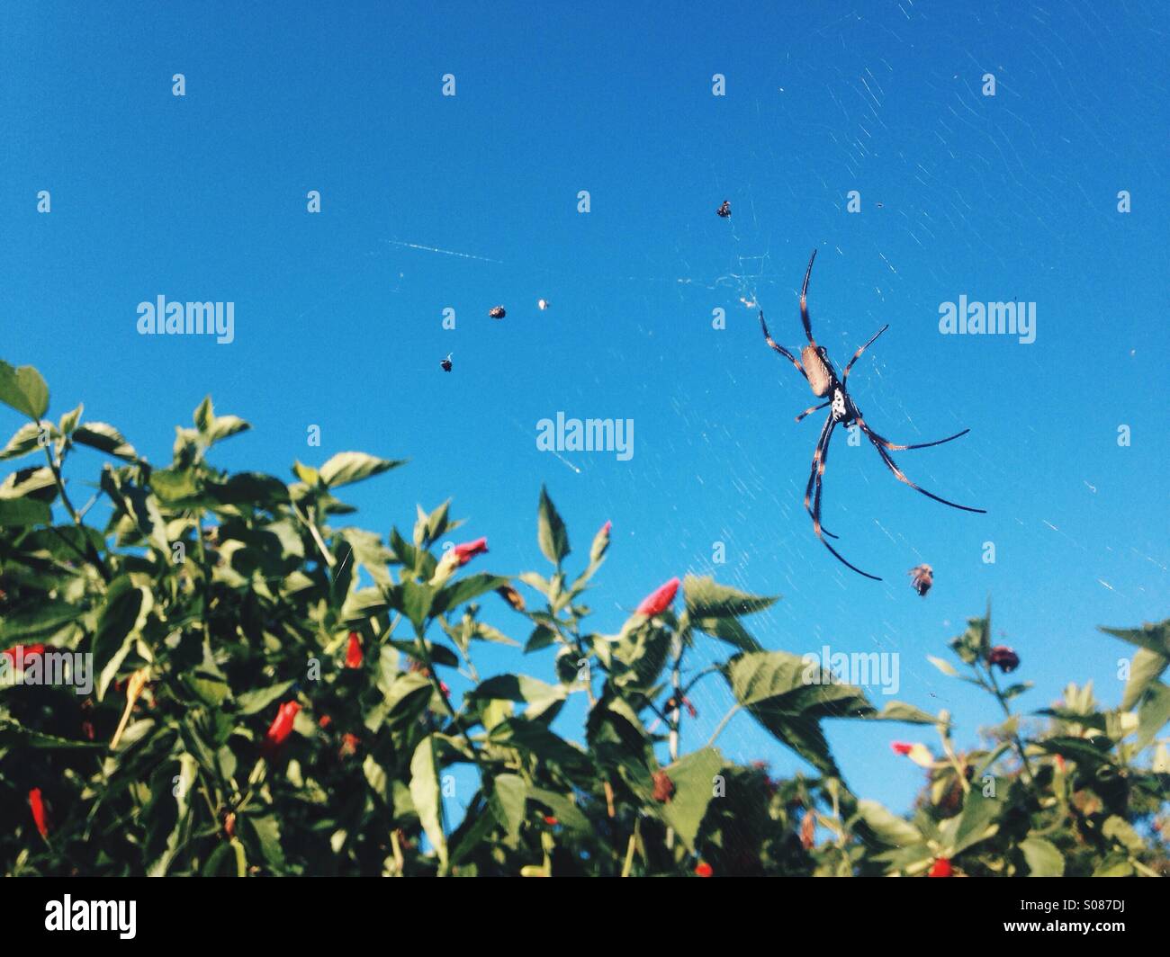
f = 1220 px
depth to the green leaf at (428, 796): 60.0 cm
